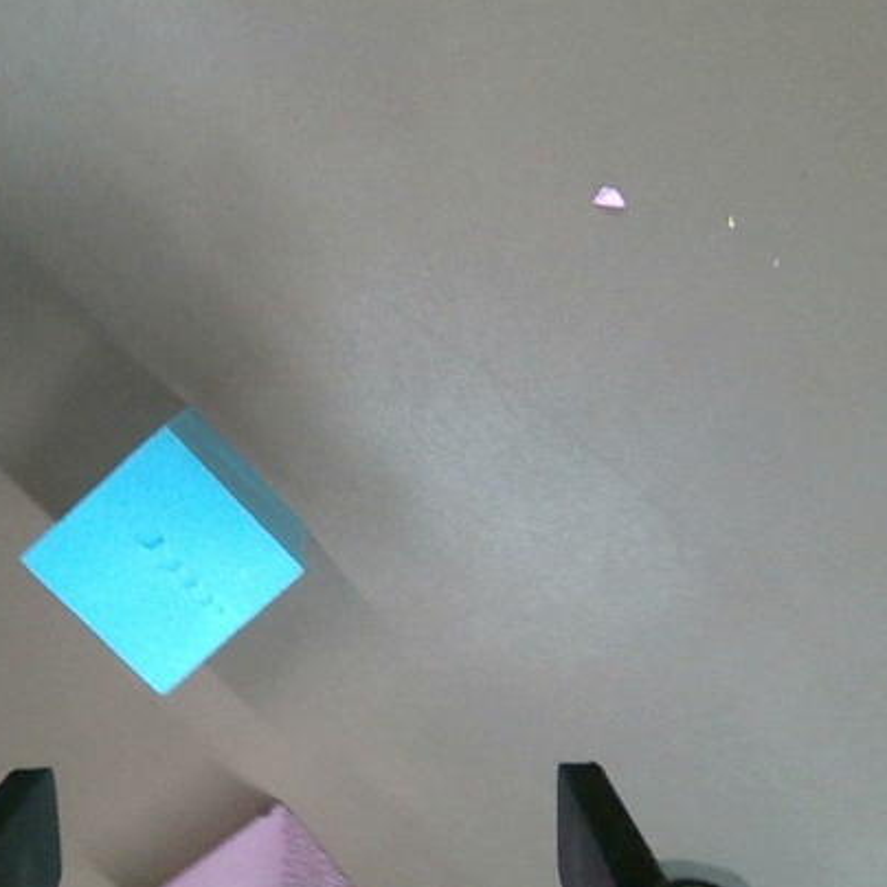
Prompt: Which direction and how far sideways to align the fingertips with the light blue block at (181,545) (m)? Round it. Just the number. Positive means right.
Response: -0.04

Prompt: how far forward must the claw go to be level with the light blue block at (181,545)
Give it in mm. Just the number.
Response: 89

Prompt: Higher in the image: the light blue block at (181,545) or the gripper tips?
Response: the light blue block at (181,545)

